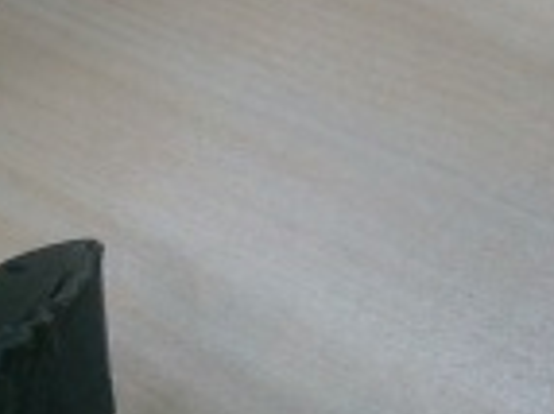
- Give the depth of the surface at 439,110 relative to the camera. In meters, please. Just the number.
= 0.125
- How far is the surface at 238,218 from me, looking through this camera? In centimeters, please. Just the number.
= 12.1
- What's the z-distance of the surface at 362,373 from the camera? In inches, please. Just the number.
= 4.3
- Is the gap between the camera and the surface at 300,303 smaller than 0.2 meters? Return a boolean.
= True
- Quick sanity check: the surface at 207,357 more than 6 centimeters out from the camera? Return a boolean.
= True
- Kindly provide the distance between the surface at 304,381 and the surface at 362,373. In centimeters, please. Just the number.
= 0.8
